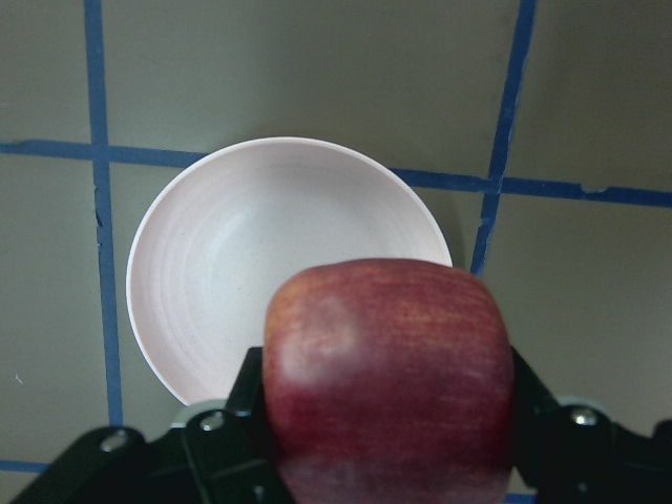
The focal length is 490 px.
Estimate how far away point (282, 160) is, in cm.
28.0
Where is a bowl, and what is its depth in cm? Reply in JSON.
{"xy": [267, 209], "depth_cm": 30.2}
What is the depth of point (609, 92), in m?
0.288
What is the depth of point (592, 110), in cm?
29.1
